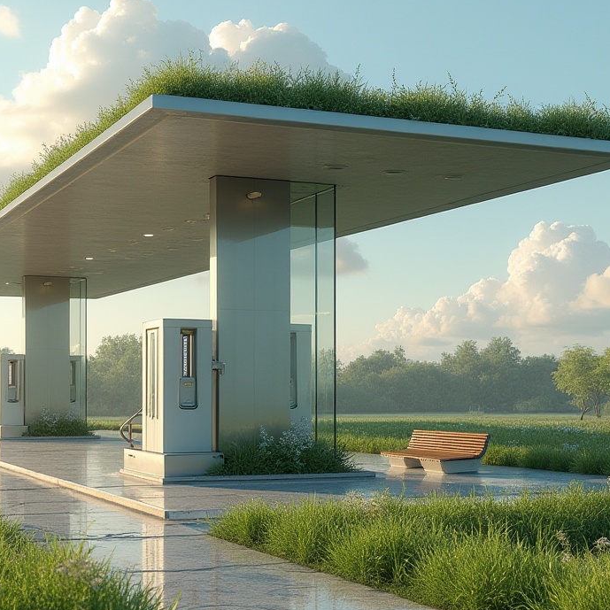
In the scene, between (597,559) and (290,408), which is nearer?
(597,559)

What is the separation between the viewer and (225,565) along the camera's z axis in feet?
25.1

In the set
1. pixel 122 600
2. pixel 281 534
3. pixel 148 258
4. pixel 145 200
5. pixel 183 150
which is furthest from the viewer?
pixel 148 258

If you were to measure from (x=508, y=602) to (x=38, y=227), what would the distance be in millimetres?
16156

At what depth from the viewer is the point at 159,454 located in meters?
14.7

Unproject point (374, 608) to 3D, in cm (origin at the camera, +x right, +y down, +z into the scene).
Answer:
(44, 195, 616)

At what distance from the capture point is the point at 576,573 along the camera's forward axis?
5.92 m

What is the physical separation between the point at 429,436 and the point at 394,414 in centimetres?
5287

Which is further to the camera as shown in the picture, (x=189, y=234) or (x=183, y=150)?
(x=189, y=234)

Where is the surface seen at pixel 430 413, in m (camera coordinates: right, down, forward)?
(9.35, 8.10, 72.14)

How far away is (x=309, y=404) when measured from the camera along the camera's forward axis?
1588cm

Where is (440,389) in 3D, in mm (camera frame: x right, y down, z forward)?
(10615, 6664, 76112)

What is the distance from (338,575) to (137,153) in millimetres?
8204

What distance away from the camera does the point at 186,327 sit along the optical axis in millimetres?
14978

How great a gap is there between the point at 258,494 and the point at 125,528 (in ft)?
9.98

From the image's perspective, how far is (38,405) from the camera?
89.8ft

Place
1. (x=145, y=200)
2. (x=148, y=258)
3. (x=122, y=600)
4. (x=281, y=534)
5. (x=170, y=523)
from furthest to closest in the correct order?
(x=148, y=258), (x=145, y=200), (x=170, y=523), (x=281, y=534), (x=122, y=600)

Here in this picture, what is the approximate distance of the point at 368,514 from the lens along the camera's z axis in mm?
8394

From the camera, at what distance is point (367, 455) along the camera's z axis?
22.5 metres

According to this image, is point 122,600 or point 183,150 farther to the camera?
point 183,150

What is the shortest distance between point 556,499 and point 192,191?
31.0ft

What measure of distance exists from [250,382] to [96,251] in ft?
32.9

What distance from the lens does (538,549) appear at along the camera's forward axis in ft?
22.5
